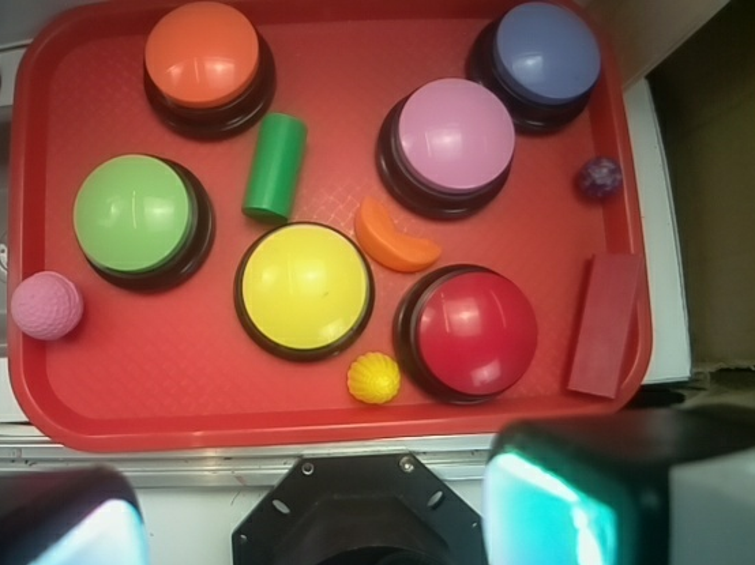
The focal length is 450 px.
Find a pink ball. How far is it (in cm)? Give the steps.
Position in the image: (45, 305)
Endpoints: (19, 329), (74, 283)
Size in the image = √((74 − 19)² + (329 − 283)²) = 72 px
Physical size ≈ 4.3 cm
Depth = focal length × physical size / size in the image = 450 × 4.3 / 72 = 26.9 cm
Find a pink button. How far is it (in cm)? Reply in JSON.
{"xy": [454, 134], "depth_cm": 25.8}
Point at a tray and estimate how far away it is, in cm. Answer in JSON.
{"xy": [175, 410], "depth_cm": 28.4}
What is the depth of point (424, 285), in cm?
26.6
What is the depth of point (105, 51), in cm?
29.5
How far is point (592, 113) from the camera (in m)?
0.290
